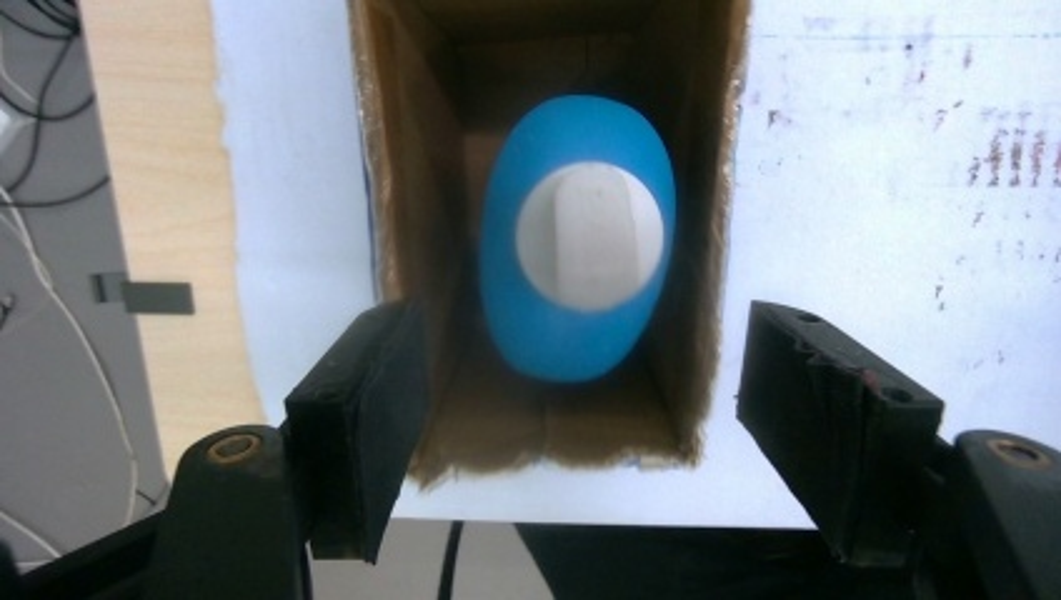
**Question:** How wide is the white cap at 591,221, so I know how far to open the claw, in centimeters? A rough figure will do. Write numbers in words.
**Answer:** Three centimetres.

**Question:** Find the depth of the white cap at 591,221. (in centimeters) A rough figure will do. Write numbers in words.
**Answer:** Eleven centimetres.

